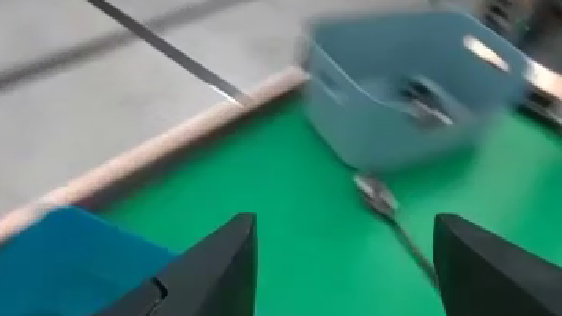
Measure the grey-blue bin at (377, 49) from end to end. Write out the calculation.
Physical size ≈ 28.1 cm
Endpoints: (306, 98), (525, 81)
Size in the image = sqrt((525 - 306)^2 + (98 - 81)^2) = 220 px
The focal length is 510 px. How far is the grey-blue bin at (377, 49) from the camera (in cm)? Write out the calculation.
Distance from the camera = focal length * physical size / size in the image = 510 * 28.1 / 220 = 65.1 cm
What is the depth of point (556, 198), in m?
0.634
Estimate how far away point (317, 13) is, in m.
2.584
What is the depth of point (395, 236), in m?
0.539
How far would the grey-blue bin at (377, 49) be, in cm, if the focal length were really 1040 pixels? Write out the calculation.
Distance from the camera = focal length * physical size / size in the image = 1040 * 28.1 / 220 = 132.8 cm
